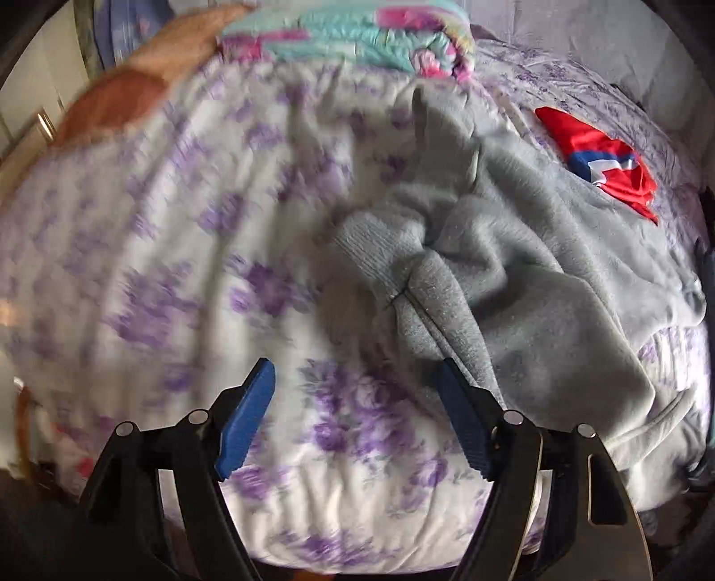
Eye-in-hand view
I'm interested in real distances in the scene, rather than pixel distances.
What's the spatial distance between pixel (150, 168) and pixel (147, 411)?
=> 9.4 inches
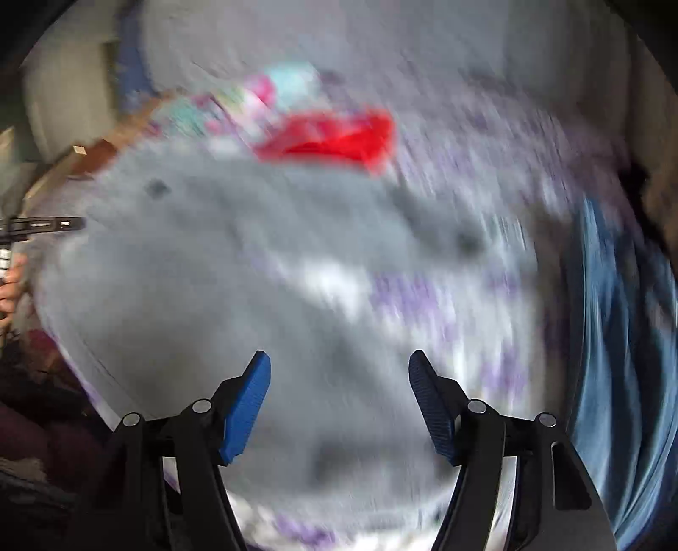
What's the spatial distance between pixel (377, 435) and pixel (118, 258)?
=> 13.8 inches
